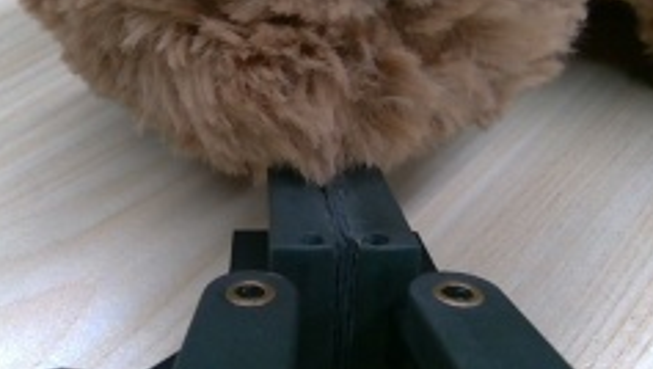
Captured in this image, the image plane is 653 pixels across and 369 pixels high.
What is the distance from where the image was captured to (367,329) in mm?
83

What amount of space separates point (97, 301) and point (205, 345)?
3.05 inches

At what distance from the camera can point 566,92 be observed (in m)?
0.189

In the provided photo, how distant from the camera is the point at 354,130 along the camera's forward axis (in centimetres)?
10.0

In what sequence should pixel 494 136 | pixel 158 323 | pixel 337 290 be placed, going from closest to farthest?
1. pixel 337 290
2. pixel 158 323
3. pixel 494 136

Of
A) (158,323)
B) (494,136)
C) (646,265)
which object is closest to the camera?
(158,323)

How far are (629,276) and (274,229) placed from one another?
0.099 meters

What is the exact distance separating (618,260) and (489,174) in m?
0.036

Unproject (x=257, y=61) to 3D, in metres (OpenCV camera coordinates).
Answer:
(-0.011, -0.019, 0.092)

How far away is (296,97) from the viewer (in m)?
0.094

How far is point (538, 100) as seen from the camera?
186mm

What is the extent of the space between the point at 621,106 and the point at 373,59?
0.122m

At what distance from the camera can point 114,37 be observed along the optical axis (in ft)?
0.311

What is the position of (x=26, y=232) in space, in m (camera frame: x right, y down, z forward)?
(-0.074, 0.012, 0.140)

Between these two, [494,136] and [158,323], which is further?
[494,136]

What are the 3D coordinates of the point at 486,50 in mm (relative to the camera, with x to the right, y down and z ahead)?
(26, -22, 100)

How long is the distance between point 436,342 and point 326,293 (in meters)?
0.019

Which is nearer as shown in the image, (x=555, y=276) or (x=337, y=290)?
(x=337, y=290)

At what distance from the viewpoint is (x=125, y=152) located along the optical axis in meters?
0.160

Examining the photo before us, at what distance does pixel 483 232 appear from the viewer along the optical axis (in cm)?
15.1

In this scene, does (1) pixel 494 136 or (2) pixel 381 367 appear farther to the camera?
(1) pixel 494 136

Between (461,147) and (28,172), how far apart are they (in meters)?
0.118

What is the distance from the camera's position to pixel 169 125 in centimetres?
10.0
